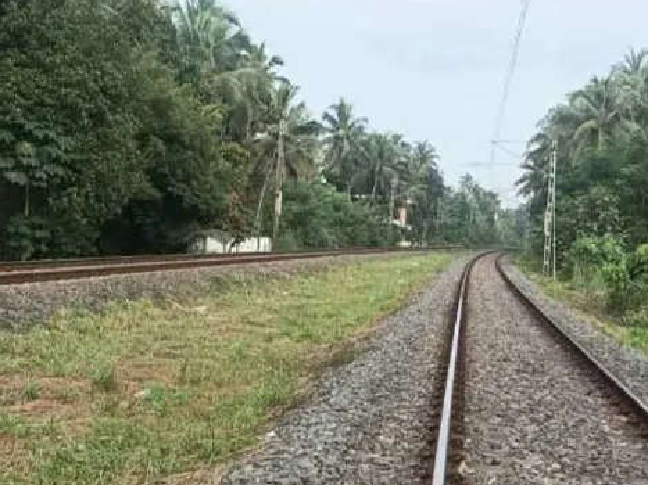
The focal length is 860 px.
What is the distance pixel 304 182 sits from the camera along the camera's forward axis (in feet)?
198

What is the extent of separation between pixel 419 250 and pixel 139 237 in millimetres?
39639

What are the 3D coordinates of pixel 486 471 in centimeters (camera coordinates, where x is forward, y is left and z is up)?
(599, -113, -159)

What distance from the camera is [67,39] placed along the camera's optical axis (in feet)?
78.4

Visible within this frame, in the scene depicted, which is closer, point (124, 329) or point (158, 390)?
point (158, 390)

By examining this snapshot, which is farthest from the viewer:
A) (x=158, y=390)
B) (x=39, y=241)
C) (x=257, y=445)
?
(x=39, y=241)

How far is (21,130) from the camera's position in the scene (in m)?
22.5

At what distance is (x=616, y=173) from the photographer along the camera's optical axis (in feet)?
161

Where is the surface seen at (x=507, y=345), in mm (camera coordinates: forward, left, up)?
(12625, -2676, -1512)

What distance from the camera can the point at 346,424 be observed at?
7.17m

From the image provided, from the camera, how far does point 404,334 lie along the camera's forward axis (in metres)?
13.6

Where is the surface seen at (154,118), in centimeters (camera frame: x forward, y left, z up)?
(2940, 584, 428)

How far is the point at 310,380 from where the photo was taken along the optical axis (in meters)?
9.91

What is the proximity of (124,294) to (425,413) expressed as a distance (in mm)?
7951

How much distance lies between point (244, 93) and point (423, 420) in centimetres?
4032

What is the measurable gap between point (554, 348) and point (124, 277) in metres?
7.47

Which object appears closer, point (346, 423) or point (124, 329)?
point (346, 423)

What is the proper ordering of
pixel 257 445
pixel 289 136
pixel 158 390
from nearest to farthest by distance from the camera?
pixel 257 445 < pixel 158 390 < pixel 289 136

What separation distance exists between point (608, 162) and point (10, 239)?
37.1 metres

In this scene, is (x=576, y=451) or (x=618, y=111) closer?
(x=576, y=451)

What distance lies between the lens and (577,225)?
43.6 meters

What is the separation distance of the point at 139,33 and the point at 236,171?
7.83m

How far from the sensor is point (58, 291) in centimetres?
1269
